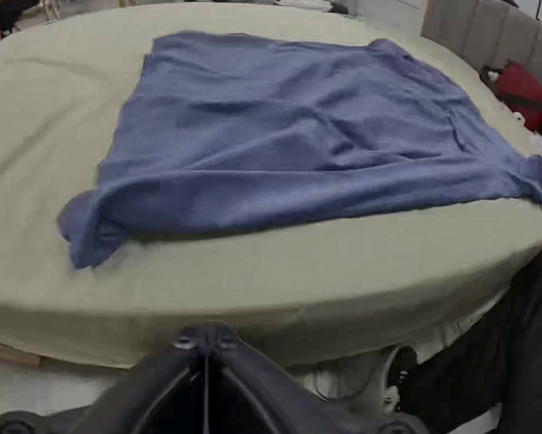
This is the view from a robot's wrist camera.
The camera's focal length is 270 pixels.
What's the straight distance from the surface at 351,3 over to the surface at 206,8 in inches? Reply in plain English.
Going straight from the surface at 351,3 to the surface at 206,8 covers 128.0 in.
I'm wondering how far the surface at 141,79 is from the surface at 304,79. Measure in inches. Reply in plain English.
Going straight from the surface at 304,79 to the surface at 141,79 covers 8.0 in.
Guess how far the surface at 282,16 is from the lens. Measure in inches. Reply in plain English.
The distance between the lens and the surface at 282,16 is 25.1 in.
distance from camera to the surface at 351,3 in inches? Reply in plain English.
From where the picture was taken, the surface at 351,3 is about 106.4 in away.
